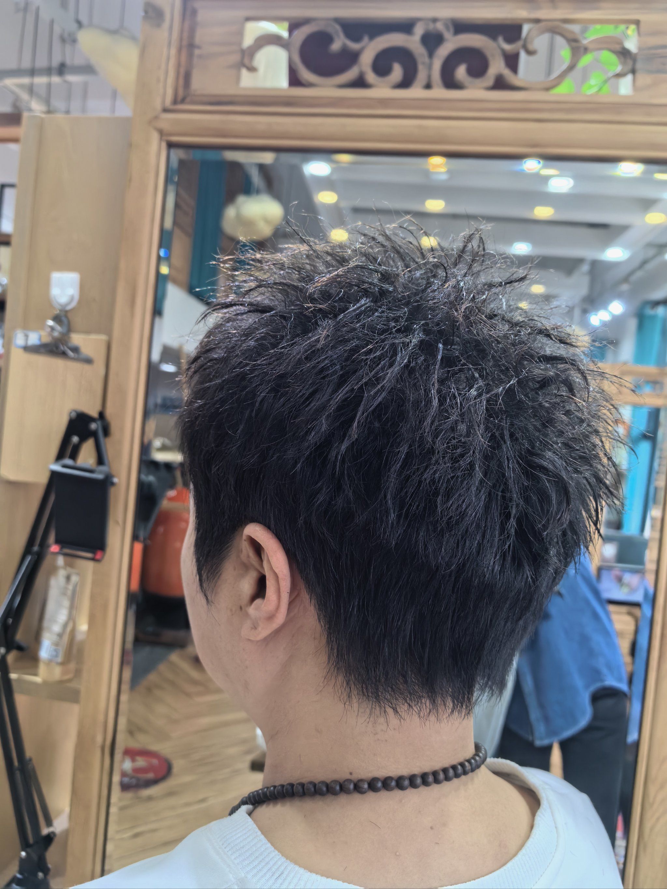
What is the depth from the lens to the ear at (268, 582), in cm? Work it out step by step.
Edge pixels: (261, 525), (260, 641)
True span across the line of sight ~ 6.0 cm
Span in pixels = sqrt((261 - 260)**2 + (641 - 525)**2) = 116 px
Focal length ~ 690 px
Distance from the camera = focal length * true span / span in pixels = 690 * 6.0 / 116 = 35.7 cm
